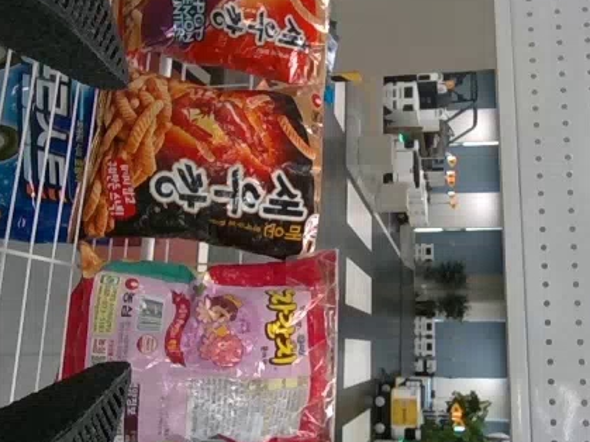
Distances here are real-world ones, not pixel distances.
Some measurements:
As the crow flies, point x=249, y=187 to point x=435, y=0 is 70 in.
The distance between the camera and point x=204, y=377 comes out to 17 in.
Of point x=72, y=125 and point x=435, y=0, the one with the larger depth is point x=435, y=0.
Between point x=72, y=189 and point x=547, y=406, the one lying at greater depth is point x=72, y=189.
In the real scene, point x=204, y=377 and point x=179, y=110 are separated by 9 in, point to point.
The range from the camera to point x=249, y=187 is 19 in.
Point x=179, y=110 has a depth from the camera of 19 in.
